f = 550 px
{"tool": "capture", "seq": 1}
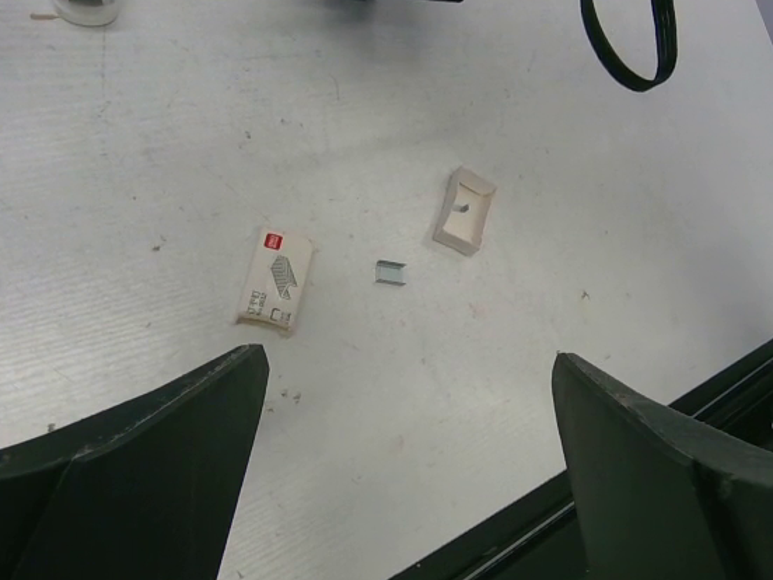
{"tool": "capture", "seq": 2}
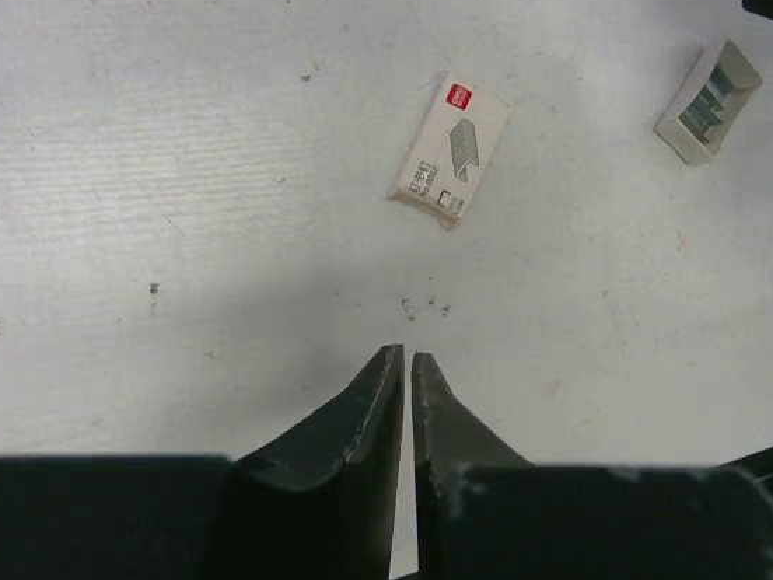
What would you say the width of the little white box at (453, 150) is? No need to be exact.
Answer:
0.03 m
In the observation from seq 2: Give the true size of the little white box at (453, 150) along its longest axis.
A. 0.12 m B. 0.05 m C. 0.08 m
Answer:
B
